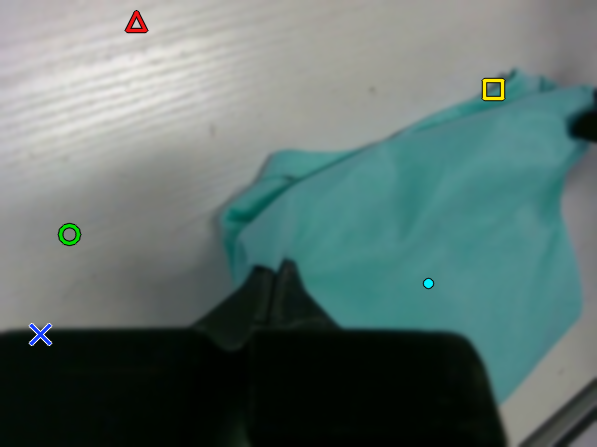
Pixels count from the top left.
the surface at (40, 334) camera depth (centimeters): 3.5
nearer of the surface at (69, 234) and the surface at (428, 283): surface at (69, 234)
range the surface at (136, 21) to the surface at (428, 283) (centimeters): 20.2
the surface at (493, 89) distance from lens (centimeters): 23.3
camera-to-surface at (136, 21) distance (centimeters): 14.7
